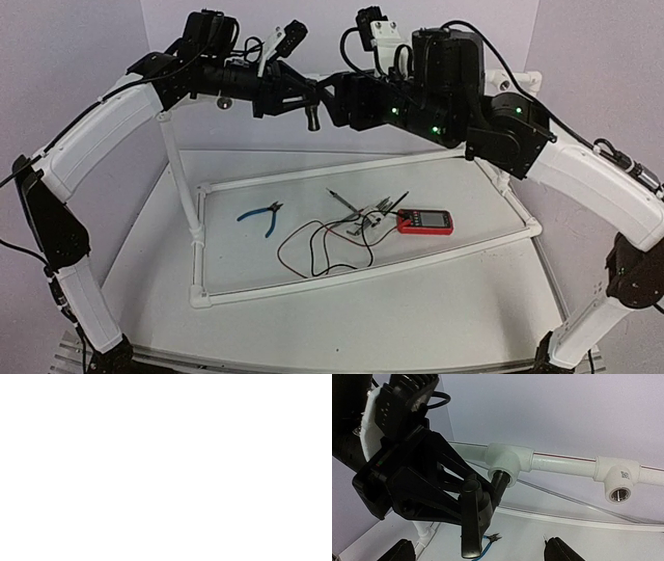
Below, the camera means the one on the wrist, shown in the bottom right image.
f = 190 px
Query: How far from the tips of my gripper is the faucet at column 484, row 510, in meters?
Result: 0.066
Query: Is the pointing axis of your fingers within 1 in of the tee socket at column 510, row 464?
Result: no
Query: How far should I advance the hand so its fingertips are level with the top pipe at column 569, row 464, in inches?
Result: 5.3
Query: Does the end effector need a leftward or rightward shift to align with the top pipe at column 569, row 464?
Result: right
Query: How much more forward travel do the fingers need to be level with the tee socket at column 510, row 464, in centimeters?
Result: 14.2
